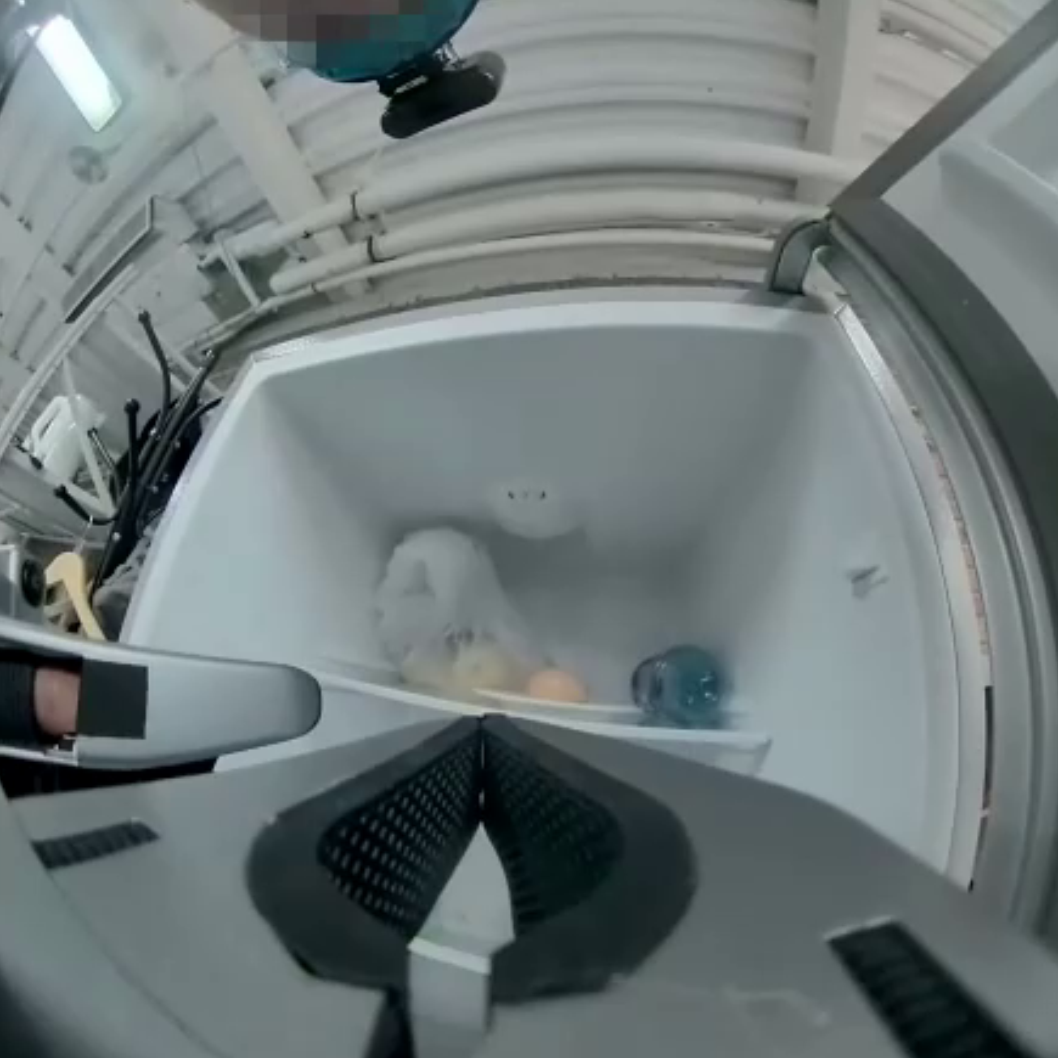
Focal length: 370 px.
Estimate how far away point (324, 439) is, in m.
0.33
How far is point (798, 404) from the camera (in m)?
0.19
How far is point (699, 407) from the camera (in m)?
0.23
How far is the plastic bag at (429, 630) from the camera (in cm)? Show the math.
Actual size ≈ 16.9 cm
Edge pixels: (387, 653), (502, 593)
Apparent size = sqrt((502 - 387)^2 + (653 - 593)^2) = 130 px
Distance from the camera = focal length * actual size / apparent size = 370 * 16.9 / 130 = 48.1 cm
